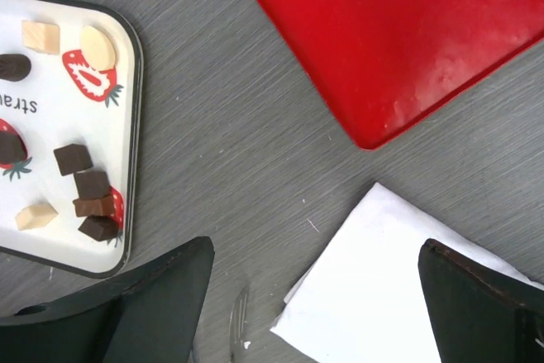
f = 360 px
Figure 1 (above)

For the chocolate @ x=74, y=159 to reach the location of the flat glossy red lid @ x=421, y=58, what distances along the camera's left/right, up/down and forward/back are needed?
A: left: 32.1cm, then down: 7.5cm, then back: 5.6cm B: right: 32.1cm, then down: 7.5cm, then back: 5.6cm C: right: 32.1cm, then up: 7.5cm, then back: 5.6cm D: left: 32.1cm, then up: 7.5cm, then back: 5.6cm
C
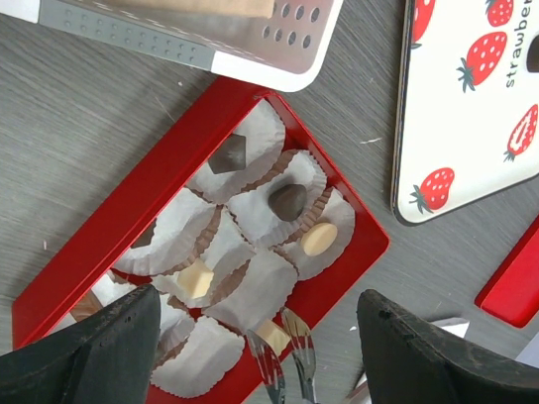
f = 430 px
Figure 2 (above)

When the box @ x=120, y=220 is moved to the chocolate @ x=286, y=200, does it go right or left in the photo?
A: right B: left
A
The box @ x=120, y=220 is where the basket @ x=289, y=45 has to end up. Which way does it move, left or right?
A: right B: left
B
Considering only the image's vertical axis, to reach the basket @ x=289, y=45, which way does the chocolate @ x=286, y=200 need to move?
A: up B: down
A
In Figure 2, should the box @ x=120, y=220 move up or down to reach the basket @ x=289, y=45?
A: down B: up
B
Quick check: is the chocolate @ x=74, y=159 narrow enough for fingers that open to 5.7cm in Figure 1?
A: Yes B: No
A
